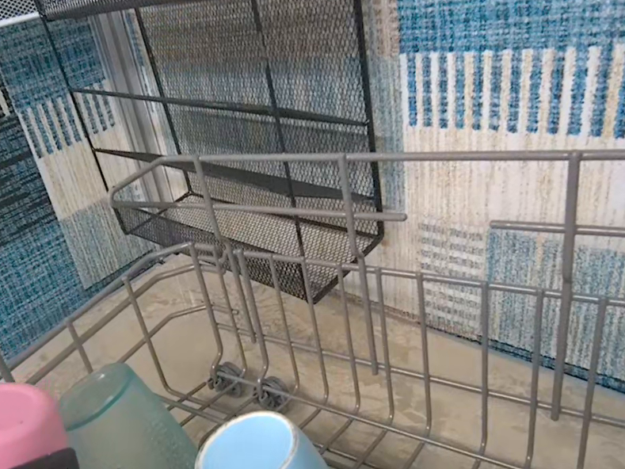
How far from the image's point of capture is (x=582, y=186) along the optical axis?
0.460 m

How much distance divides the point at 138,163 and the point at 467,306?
51.8cm

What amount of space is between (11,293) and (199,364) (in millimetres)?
321

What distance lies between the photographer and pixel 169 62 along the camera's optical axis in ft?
2.263

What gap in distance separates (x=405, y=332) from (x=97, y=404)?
35.3 centimetres

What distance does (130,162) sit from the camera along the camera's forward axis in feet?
2.628

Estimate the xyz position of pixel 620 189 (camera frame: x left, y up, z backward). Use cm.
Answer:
(-22.6, 2.8, -44.5)

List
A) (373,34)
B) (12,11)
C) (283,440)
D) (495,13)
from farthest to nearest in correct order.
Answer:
(12,11), (373,34), (495,13), (283,440)

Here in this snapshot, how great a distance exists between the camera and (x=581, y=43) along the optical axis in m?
0.424

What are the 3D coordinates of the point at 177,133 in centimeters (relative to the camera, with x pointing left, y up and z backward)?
(19.0, 12.6, -73.1)

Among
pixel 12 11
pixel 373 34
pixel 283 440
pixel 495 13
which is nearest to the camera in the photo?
pixel 283 440

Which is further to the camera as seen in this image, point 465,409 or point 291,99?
point 291,99

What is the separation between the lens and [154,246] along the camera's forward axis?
33.99 inches

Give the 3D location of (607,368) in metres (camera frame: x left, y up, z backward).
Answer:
(-0.252, -0.113, -0.499)

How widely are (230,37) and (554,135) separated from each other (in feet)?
1.139

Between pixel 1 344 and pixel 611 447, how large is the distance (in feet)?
2.310

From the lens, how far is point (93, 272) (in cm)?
78.2

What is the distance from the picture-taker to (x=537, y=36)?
17.26 inches

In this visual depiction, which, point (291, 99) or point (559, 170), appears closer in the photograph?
point (559, 170)

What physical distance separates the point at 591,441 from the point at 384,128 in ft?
1.012

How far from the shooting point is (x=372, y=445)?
1.428 feet

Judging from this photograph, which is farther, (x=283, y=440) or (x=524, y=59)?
(x=524, y=59)

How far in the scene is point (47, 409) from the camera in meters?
0.241
